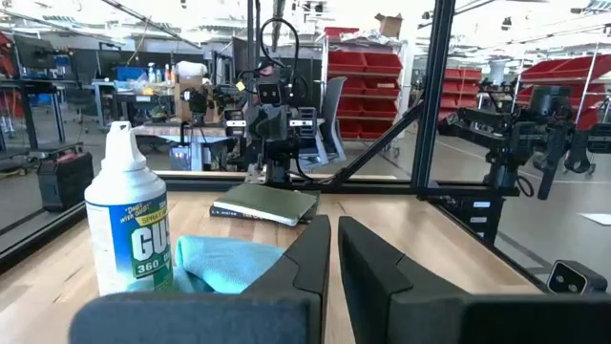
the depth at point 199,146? ~218.9cm.
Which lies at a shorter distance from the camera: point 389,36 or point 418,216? Point 418,216.
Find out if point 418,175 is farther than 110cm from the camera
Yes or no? No.
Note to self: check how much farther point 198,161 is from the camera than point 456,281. ~179.4cm.
